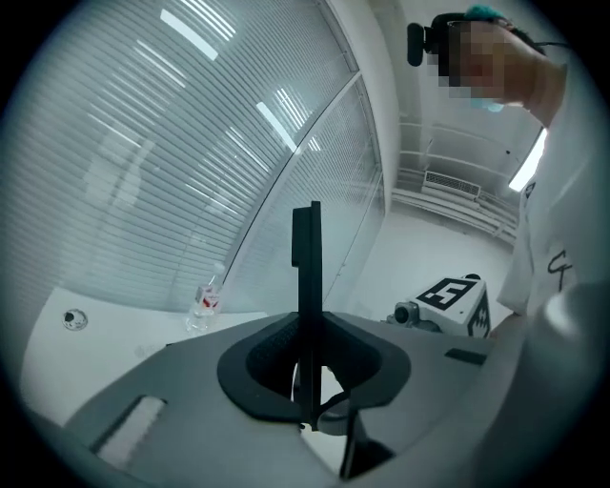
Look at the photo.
* **additional distance pixel [386, 224] beyond pixel [227, 131]:** 218.9 cm
* **additional distance pixel [397, 238] beyond the handset at [305, 277]:** 227.1 cm
* **additional distance pixel [264, 170] beyond pixel [197, 140]:** 20.1 cm
* **additional distance pixel [352, 176] beyond pixel [292, 287]:** 13.7 cm
* **Distance (the handset at [305, 277], pixel [352, 176]):** 113.3 cm
* **point-to-point distance pixel [397, 238]–pixel [197, 140]:** 287.8 cm
